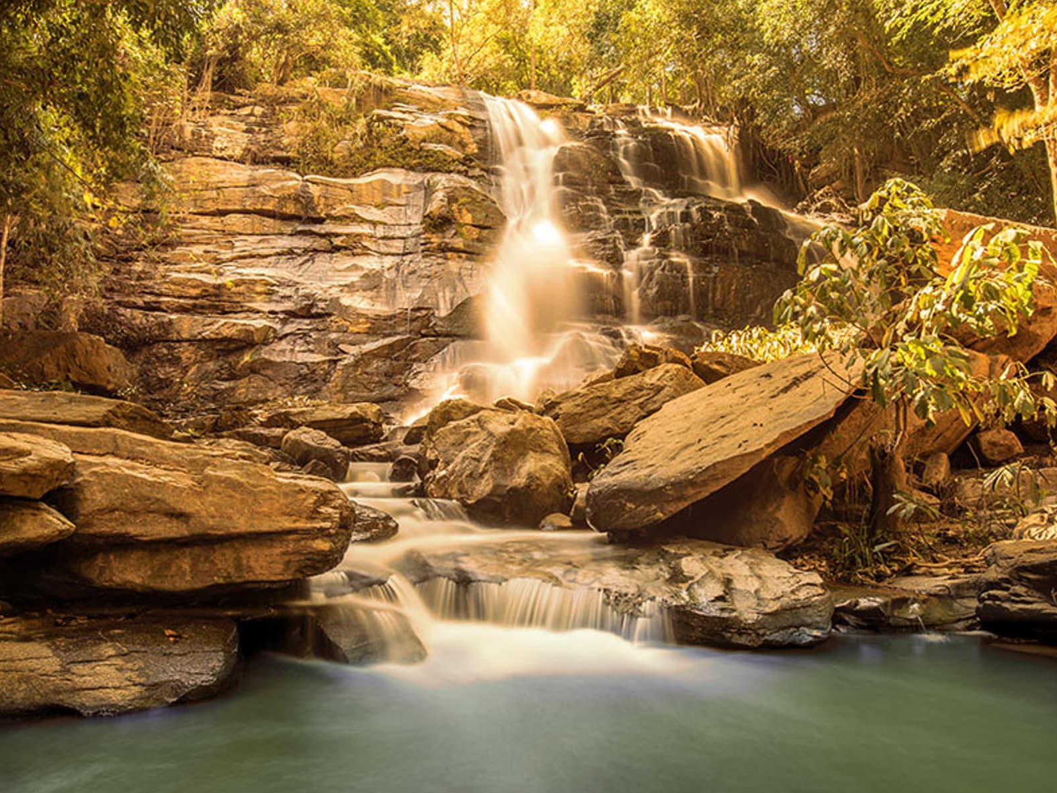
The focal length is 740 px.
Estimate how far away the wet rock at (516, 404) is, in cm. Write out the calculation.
Opposite edges: (492, 404), (535, 408)
Physical size ~ 40.4 cm
Size in pixels = sqrt((535 - 492)**2 + (408 - 404)**2) = 43 px
Depth = focal length * physical size / size in pixels = 740 * 40.4 / 43 = 695.3 cm
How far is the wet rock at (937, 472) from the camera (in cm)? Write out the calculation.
Opposite edges: (935, 453), (935, 493)
Physical size ~ 27.5 cm
Size in pixels = 493 - 453 = 40 px
Depth = focal length * physical size / size in pixels = 740 * 27.5 / 40 = 508.8 cm
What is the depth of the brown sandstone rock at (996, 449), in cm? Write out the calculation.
Opposite edges: (970, 446), (1023, 446)
Physical size ~ 36.6 cm
Size in pixels = 1023 - 970 = 53 px
Depth = focal length * physical size / size in pixels = 740 * 36.6 / 53 = 511.0 cm
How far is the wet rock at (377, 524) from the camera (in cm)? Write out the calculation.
Opposite edges: (353, 525), (399, 525)
Physical size ~ 29.6 cm
Size in pixels = 399 - 353 = 46 px
Depth = focal length * physical size / size in pixels = 740 * 29.6 / 46 = 476.2 cm
